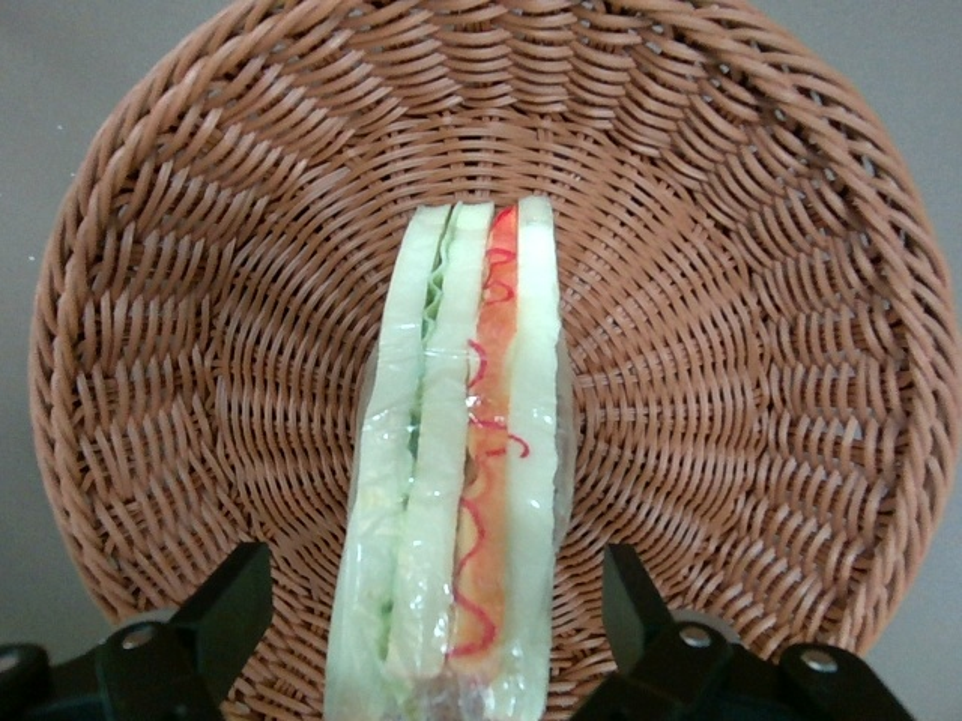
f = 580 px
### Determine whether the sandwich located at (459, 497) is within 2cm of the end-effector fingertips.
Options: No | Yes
No

